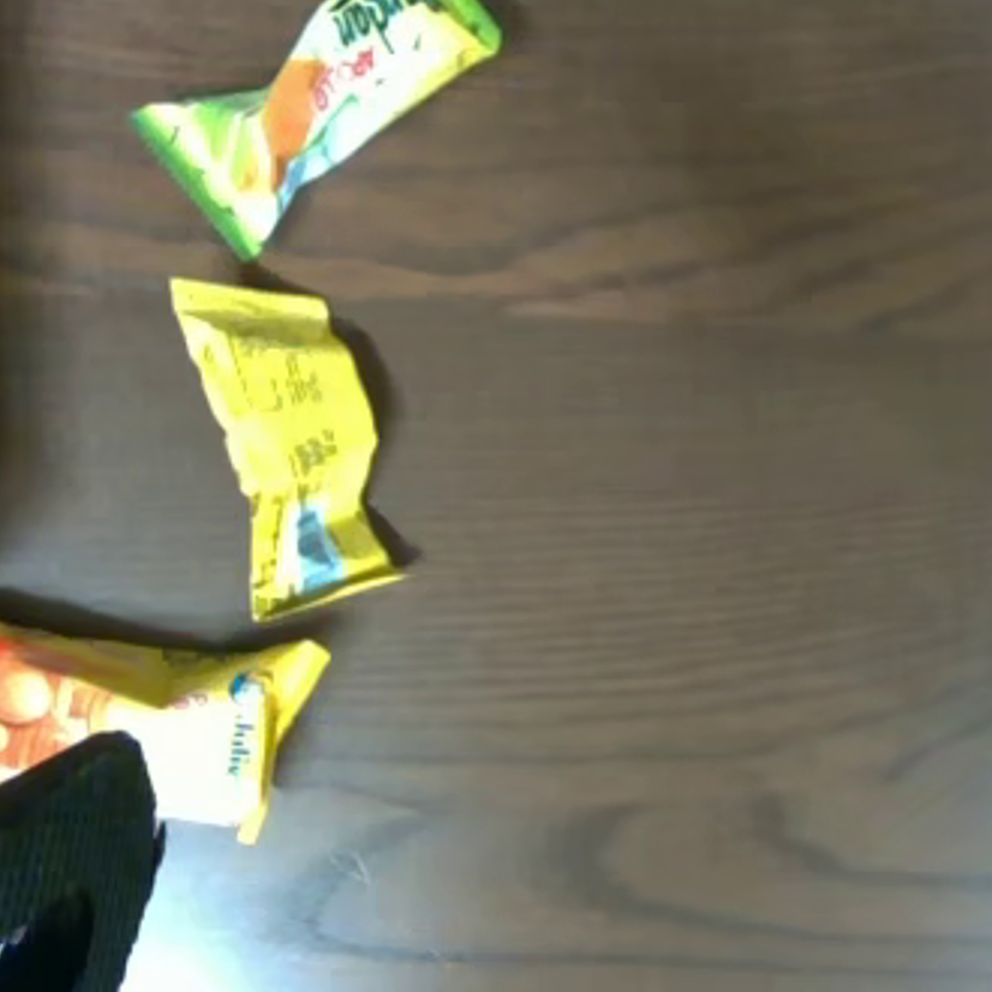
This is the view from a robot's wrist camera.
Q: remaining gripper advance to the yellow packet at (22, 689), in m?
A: Approx. 0.158 m.
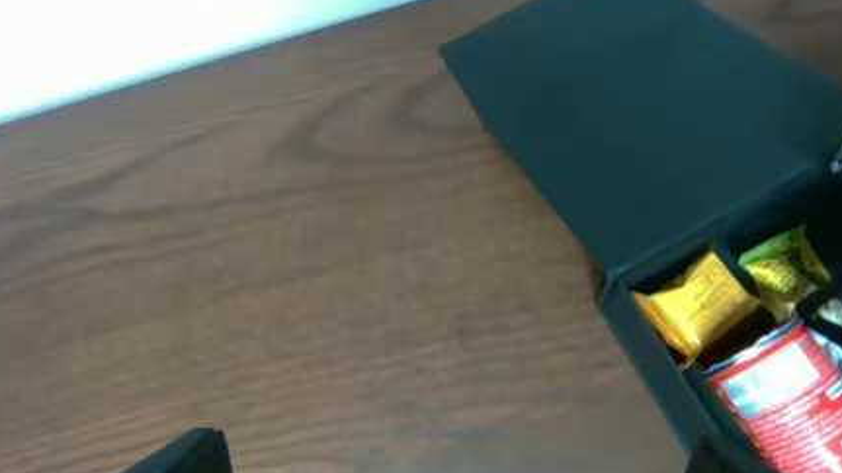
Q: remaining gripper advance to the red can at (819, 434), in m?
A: Approx. 0.197 m.
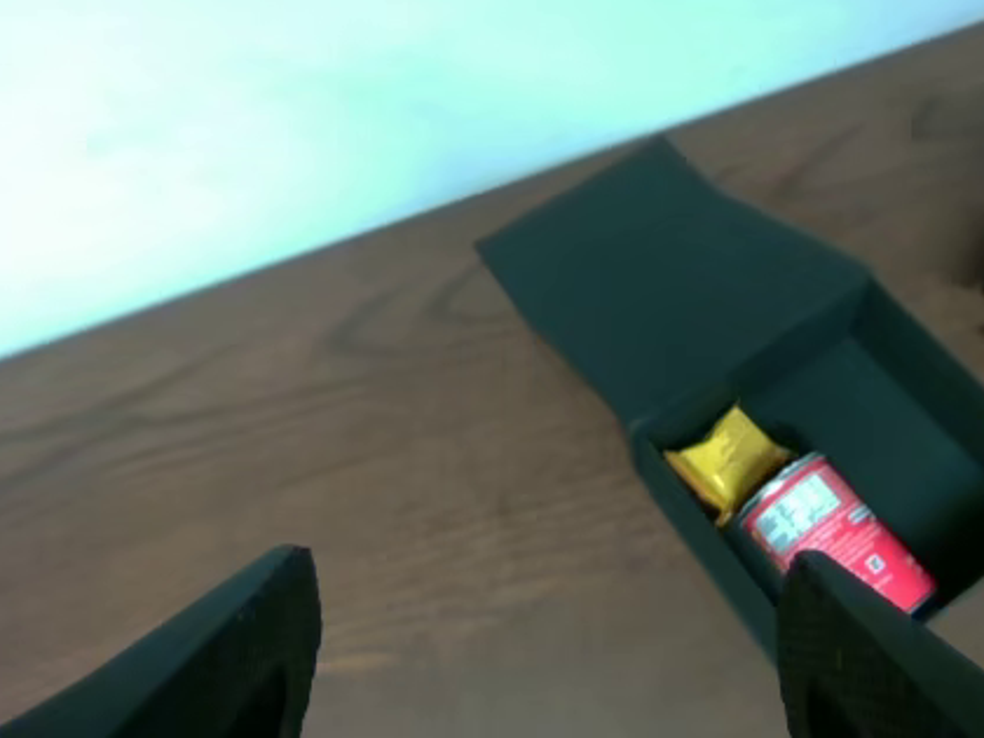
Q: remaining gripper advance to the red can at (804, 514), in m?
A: Approx. 0.283 m.
